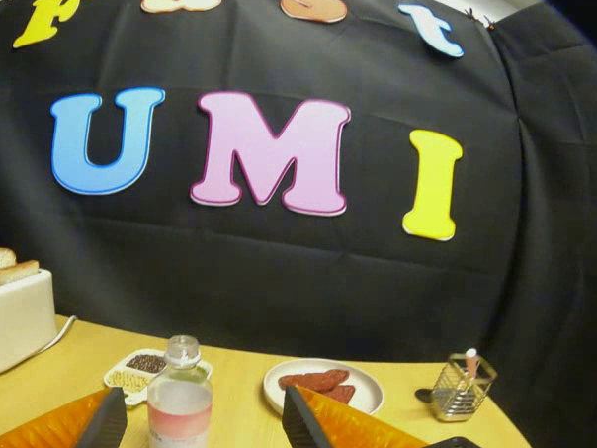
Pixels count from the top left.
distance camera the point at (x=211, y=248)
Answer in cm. approximately 67.9 cm
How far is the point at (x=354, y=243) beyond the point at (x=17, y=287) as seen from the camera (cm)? approximately 34.6 cm
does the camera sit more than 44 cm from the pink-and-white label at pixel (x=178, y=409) no
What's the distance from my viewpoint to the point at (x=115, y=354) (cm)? approximately 44.4 cm
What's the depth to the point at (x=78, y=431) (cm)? approximately 7.0 cm
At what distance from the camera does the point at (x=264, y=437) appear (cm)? approximately 29.6 cm
